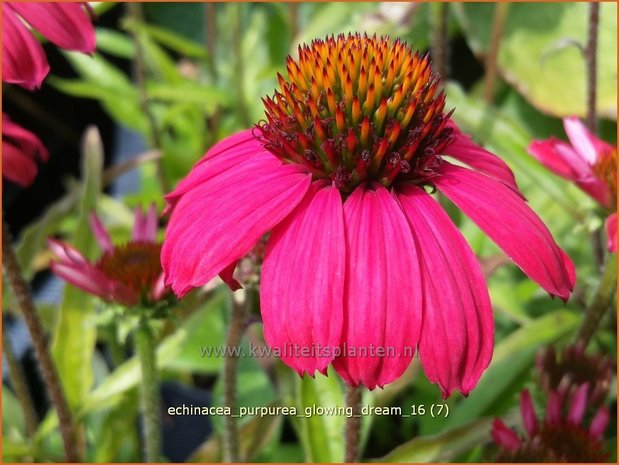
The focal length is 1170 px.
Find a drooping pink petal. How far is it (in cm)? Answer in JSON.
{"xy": [448, 297], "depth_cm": 20.6}
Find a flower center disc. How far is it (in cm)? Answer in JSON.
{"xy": [359, 112], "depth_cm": 22.5}
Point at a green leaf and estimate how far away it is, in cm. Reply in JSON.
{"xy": [76, 299], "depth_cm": 33.4}
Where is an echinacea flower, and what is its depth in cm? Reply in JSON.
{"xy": [360, 220], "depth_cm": 21.2}
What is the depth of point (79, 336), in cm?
33.2
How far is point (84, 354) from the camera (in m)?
0.328
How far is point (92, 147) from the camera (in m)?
0.351
